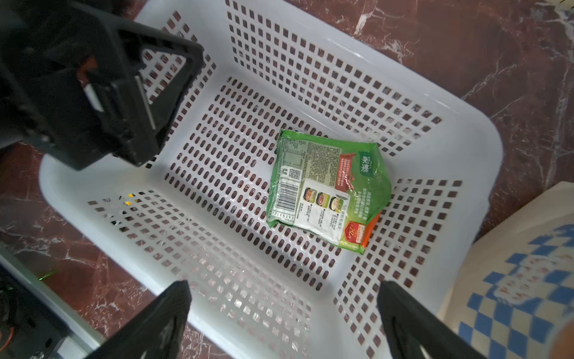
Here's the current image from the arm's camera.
Operator: What does the packet located at [329, 188] measure across?
A: 15 centimetres
B: 9 centimetres
C: 3 centimetres
D: 5 centimetres
Robot: A: 15 centimetres
Operator: camera to the white basket located at [284, 293] distance pls
A: 112 centimetres
B: 24 centimetres
C: 11 centimetres
D: 51 centimetres
Robot: B: 24 centimetres
Operator: how far between the white basket located at [284, 293] and the packet located at [329, 188]
A: 13 centimetres
B: 5 centimetres
C: 8 centimetres
Robot: A: 13 centimetres
